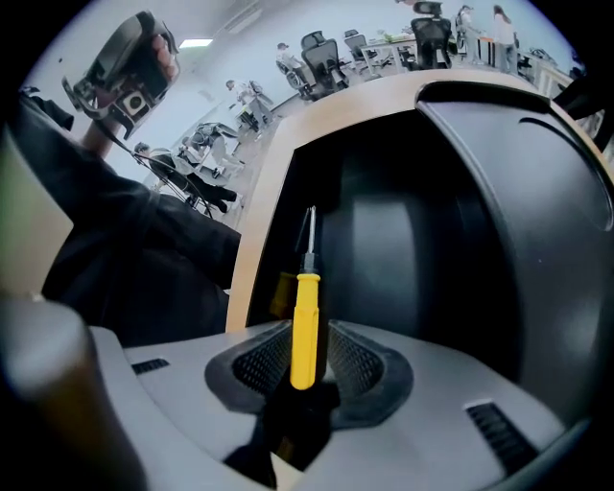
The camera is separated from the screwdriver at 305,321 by 10.6 centimeters.
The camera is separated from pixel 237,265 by 22.3 centimeters.
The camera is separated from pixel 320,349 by 10.4 centimeters.
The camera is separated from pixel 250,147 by 280.7 centimeters.
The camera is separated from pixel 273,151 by 30.2 centimeters.
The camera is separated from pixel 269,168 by 28.3 centimeters.
